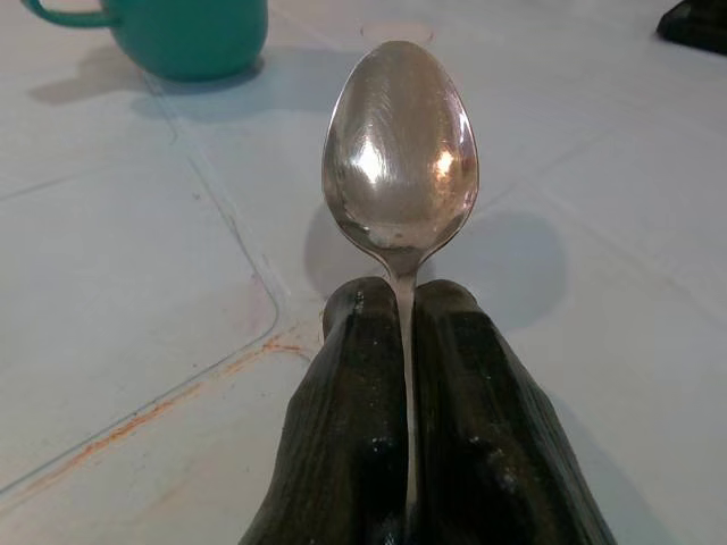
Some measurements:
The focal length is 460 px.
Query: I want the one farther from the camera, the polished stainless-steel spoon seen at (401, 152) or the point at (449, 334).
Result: the polished stainless-steel spoon seen at (401, 152)
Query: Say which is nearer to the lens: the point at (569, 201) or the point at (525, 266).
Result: the point at (525, 266)
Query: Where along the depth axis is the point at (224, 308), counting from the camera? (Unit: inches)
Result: 5.2 inches
